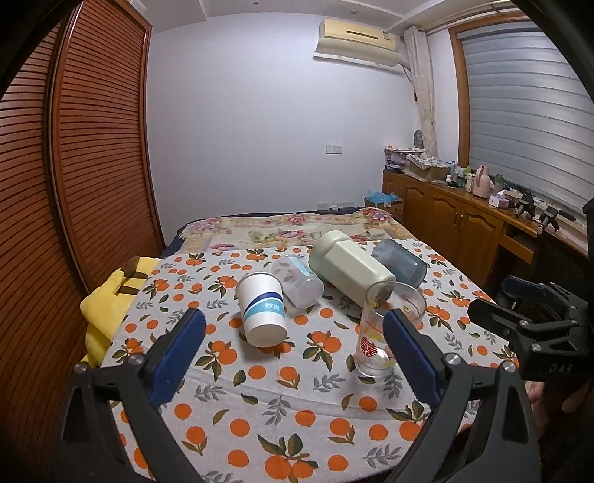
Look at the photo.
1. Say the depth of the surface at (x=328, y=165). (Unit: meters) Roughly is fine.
2.22 m
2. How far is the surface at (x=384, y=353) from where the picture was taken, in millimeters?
202 mm
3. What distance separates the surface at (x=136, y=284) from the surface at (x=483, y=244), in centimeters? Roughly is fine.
179 cm
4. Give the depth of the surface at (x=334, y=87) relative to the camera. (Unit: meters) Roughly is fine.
1.86 m
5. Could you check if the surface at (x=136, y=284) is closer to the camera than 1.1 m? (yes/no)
Yes
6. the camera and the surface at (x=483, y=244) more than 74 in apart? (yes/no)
No
